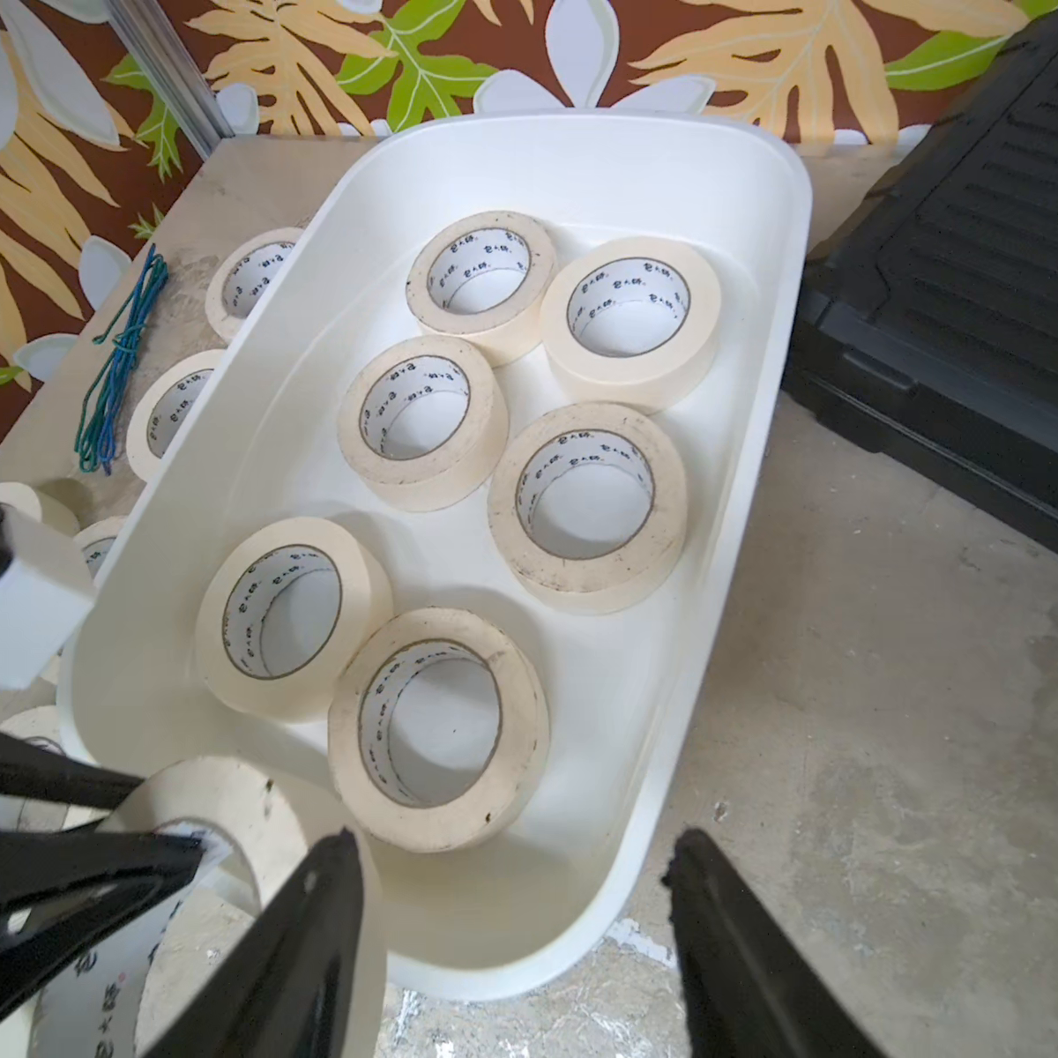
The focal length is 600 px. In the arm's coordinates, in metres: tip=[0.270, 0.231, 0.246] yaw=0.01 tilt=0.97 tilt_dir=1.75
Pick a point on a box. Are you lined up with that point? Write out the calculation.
Box: at (776, 303)
Going straight down, the gripper lands at: (605, 869)
Gap right in the image ≈ 0.103 m
Gap up in the image ≈ 0.238 m
Image right, in the arm's axes = (cos(yaw), sin(yaw)) = (cos(0.01), sin(0.01)) = (1.000, 0.010)
Image up, in the arm's axes = (-sin(yaw), cos(yaw)) = (-0.010, 1.000)
Move = gap right * image right + gap up * image up = 0.103 * (1.000, 0.010) + 0.238 * (-0.010, 1.000) = (0.101, 0.239) m
New position = tip + move = (0.270, 0.231) + (0.101, 0.239) = (0.371, 0.470) m
Length of the move = sqrt(0.101^2 + 0.239^2) = 0.259 m
Lined up (within 0.02 m)? 0.259 >= 0.02, so no
